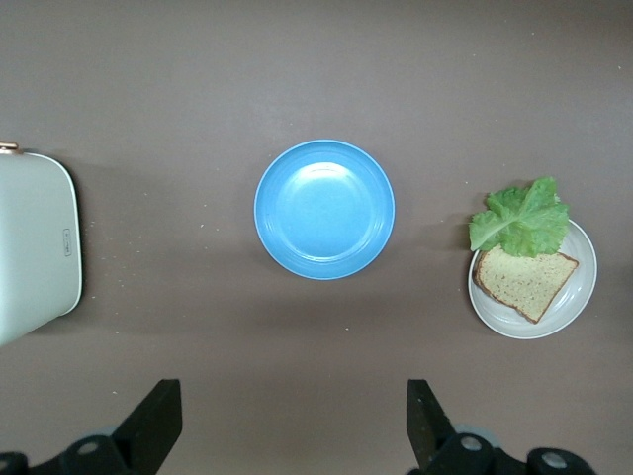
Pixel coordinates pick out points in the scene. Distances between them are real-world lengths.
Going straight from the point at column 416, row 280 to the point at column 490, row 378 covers 21 cm.
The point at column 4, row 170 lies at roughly 42 cm from the camera.
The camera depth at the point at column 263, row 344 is 60 cm.
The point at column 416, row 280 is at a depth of 59 cm.
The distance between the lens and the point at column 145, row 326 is 58 cm.
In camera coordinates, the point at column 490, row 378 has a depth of 62 cm.
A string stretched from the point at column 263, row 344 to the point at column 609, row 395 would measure 58 cm.
